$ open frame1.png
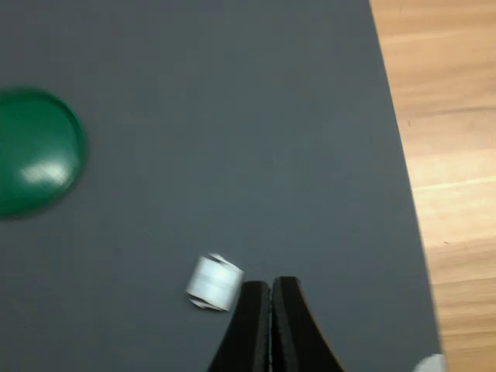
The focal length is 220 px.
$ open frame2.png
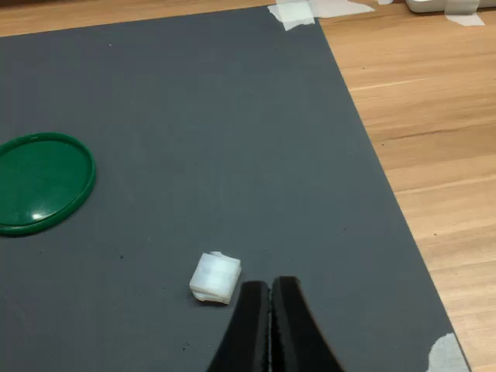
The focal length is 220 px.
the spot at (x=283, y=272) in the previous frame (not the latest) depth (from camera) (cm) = 21.7
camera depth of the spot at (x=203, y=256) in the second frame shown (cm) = 23.2
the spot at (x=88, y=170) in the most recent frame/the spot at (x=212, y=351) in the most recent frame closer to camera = spot at (x=212, y=351) in the most recent frame
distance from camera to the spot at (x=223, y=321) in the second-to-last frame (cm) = 19.7
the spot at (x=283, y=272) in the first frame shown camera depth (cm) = 21.7
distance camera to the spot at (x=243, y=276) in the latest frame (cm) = 24.1
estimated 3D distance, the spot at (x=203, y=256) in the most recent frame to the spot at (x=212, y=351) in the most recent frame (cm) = 12.4
